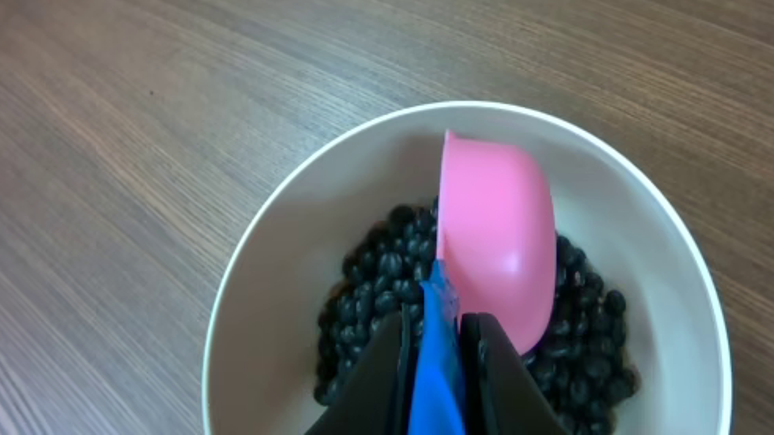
The bowl located at 371,172 sits five inches from the gripper's fingertips.
